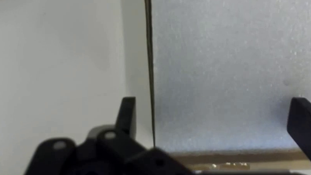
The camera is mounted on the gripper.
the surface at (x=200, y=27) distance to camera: 7.7 in.
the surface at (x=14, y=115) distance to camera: 8.6 in.
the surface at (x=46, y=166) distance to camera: 3.8 in.
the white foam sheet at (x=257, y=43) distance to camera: 7.8 in.
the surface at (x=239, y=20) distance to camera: 7.6 in.
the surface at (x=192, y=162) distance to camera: 8.7 in.
